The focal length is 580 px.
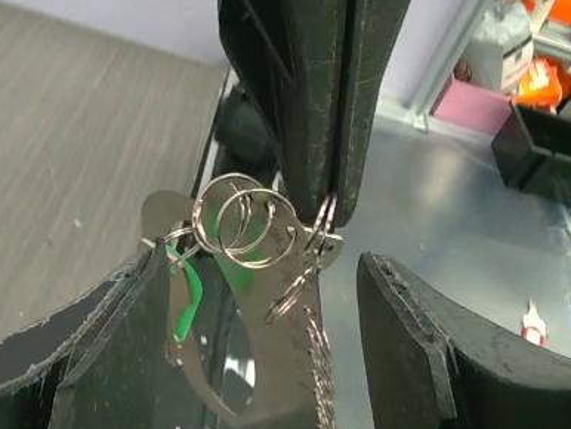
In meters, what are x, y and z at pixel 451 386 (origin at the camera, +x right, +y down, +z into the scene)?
(0.021, 0.022, 0.075)

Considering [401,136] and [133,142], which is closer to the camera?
[133,142]

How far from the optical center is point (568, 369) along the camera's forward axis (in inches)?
2.79

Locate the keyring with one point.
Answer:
[321, 416]

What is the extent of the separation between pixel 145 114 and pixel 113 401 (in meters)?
0.65

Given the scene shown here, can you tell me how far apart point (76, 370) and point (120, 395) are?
0.94 inches

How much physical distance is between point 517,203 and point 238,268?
723mm

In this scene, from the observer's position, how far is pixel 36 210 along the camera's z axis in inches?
21.84

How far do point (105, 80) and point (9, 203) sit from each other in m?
0.24

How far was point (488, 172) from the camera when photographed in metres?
0.85

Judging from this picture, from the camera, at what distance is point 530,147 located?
0.78 meters

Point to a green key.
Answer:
[193, 292]

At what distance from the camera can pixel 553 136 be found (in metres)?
0.88

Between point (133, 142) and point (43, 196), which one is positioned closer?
point (43, 196)

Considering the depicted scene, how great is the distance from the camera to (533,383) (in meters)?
0.06

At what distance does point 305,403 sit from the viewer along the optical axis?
6.92 inches

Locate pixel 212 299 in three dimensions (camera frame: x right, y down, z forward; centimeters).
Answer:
(-6.8, 7.9, 54.4)

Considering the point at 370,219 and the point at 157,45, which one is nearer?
the point at 370,219

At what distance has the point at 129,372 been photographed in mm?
102
